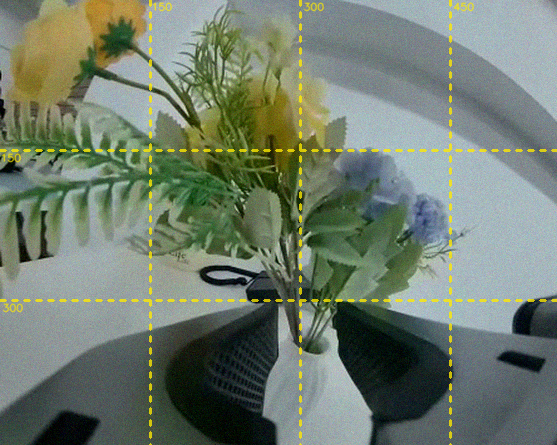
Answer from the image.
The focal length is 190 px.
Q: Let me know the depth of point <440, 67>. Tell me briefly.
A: About 30.3 cm.
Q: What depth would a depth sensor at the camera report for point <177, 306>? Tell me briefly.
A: Depth: 30.5 cm.
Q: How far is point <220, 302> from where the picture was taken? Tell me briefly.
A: Close to 35.0 cm.
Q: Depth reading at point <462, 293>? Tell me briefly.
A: That's 38.2 cm.
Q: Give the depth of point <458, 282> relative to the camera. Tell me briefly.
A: Somewhere near 38.4 cm.
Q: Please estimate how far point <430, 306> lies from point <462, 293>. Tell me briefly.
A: approx 11.2 cm
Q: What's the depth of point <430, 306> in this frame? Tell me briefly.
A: 40.6 cm or so.
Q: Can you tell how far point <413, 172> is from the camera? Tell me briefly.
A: That's 40.0 cm.
